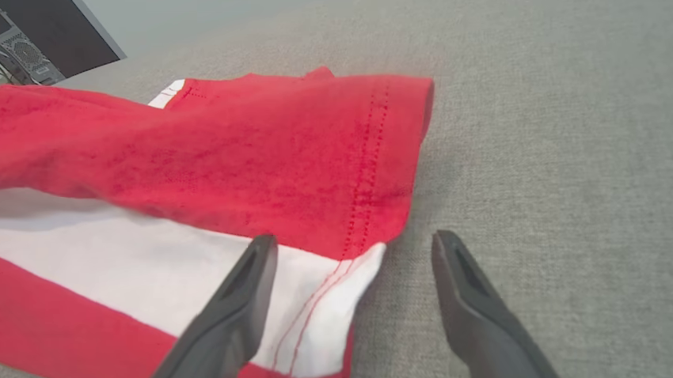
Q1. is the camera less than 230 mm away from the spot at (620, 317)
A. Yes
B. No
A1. A

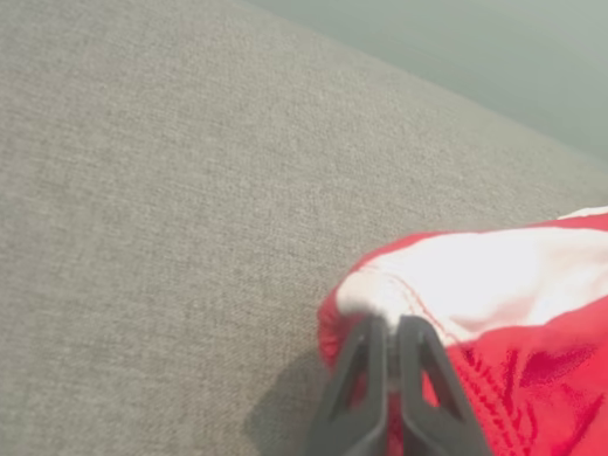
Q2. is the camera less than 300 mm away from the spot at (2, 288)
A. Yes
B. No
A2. A

